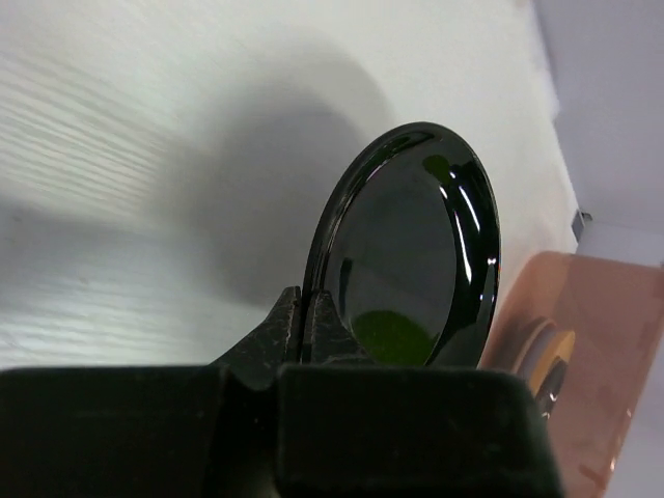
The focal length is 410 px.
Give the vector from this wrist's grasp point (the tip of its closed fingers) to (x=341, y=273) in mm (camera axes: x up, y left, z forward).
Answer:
(8, -13, 27)

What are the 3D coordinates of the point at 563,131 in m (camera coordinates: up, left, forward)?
(0.171, -0.336, 0.566)

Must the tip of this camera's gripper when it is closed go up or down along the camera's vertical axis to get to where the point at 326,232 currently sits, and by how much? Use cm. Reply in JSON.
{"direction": "up", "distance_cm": 2.4}

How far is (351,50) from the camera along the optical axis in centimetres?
21.6

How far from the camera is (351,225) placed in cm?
17.5

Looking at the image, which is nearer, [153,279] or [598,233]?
[153,279]

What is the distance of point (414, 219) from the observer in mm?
207

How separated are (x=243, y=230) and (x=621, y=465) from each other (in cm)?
84.9

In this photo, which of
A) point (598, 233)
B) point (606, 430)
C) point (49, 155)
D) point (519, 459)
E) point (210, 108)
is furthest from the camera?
point (598, 233)

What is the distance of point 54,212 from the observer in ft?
0.45

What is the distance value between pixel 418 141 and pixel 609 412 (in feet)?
1.26

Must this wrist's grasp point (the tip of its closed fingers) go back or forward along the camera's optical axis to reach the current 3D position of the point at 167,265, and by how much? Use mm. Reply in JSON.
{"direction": "forward", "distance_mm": 21}

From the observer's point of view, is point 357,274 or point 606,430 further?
point 606,430

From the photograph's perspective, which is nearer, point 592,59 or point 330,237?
point 330,237

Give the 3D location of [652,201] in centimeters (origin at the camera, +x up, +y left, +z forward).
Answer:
(8.4, -53.9, 66.2)

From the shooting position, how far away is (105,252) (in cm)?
15.2

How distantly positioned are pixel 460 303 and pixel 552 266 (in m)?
0.37

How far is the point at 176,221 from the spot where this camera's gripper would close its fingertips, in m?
0.07

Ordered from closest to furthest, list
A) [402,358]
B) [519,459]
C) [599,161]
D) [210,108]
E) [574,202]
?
[519,459] → [210,108] → [402,358] → [599,161] → [574,202]

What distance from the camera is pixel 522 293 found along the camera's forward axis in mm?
552

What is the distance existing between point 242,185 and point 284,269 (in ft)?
0.18

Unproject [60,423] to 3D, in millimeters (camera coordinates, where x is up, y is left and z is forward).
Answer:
(-14, 21, 32)

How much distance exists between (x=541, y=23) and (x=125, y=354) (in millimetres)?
466

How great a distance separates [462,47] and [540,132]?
22.4cm

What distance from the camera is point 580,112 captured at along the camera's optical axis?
514mm

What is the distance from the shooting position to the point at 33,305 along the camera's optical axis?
0.14 meters

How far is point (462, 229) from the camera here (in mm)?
230
